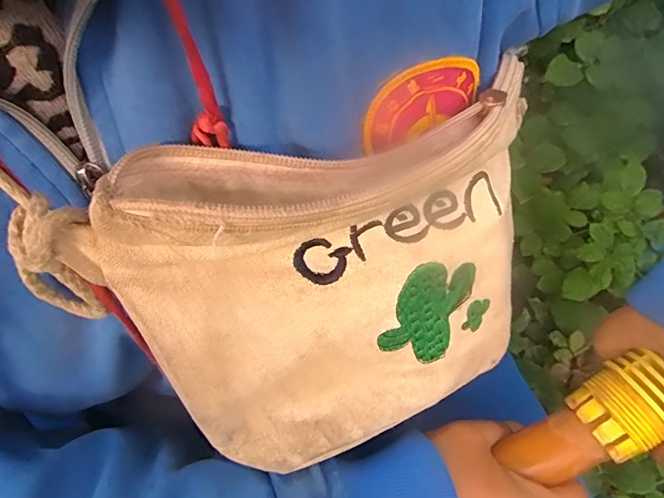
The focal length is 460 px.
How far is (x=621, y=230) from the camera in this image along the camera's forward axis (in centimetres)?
39.4

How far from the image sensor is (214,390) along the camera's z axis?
175mm

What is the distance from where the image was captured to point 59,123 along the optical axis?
0.494ft

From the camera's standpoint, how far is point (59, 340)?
18.7 cm

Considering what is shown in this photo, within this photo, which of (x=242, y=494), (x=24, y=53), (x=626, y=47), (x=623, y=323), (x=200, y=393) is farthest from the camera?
(x=626, y=47)

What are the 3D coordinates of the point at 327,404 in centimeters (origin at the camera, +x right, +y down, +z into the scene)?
(-0.2, 7.0, 20.1)

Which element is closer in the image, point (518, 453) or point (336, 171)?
point (336, 171)

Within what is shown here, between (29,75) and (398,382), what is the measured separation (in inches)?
7.07

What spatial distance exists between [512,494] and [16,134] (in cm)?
25.0

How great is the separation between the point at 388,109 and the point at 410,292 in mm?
70

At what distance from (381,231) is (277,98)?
6.2 centimetres

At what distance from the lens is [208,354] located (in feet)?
0.548

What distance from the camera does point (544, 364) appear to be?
0.411 meters

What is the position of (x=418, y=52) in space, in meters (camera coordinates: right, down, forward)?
(0.030, -0.067, 0.164)

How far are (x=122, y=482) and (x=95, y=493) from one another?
1.1 centimetres

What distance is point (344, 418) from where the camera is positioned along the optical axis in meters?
0.198

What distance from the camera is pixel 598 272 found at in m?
0.377

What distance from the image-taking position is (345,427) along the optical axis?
0.195 meters

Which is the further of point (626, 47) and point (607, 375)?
point (626, 47)

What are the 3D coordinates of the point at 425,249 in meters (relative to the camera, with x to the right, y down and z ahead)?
(0.036, 0.000, 0.181)

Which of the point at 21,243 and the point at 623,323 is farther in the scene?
the point at 623,323

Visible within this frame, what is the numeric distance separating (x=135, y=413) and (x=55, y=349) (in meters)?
0.059

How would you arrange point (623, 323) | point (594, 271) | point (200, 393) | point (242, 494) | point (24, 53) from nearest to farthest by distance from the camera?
point (24, 53) → point (200, 393) → point (242, 494) → point (623, 323) → point (594, 271)
